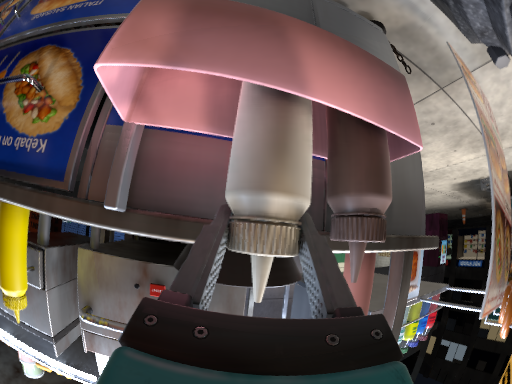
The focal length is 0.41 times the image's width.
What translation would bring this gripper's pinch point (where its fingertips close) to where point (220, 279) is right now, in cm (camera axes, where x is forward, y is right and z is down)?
(3.9, -4.4, 7.1)

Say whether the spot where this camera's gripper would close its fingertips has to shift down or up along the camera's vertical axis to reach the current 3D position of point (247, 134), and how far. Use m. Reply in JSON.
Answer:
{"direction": "up", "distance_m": 0.056}

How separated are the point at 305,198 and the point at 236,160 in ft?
0.158

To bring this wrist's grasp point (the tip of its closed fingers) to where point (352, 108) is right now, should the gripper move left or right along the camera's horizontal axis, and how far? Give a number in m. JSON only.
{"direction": "right", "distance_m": 0.059}

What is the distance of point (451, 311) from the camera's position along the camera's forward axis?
11751 millimetres

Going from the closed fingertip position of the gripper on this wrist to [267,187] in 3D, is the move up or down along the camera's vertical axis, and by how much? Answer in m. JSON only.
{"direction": "up", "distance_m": 0.023}

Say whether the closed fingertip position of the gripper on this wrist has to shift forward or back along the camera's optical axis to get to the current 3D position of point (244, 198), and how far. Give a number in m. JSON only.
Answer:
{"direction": "back", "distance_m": 0.046}

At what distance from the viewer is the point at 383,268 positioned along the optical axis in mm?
5528

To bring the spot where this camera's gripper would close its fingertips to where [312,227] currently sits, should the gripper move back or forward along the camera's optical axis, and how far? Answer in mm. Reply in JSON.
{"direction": "back", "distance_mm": 29}

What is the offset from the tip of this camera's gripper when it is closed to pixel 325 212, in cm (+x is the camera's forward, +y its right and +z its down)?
(10.0, 8.4, 0.6)

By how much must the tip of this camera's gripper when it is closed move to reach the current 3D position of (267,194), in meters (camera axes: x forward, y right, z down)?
(-0.051, 0.000, -0.019)

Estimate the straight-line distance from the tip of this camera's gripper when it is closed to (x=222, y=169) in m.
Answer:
0.096

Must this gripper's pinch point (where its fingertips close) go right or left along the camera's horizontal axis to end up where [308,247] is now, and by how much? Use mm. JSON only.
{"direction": "right", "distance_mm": 23}

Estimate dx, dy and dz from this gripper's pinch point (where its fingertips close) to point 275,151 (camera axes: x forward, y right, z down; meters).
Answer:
(-0.046, 0.005, -0.044)

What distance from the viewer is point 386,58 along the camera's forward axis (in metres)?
0.395

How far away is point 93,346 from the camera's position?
11.49 inches

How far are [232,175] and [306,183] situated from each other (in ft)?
0.150

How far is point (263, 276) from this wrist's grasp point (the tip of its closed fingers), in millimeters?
51

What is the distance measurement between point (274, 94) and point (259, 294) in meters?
0.131

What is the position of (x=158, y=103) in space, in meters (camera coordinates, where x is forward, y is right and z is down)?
(0.174, -0.092, -0.083)
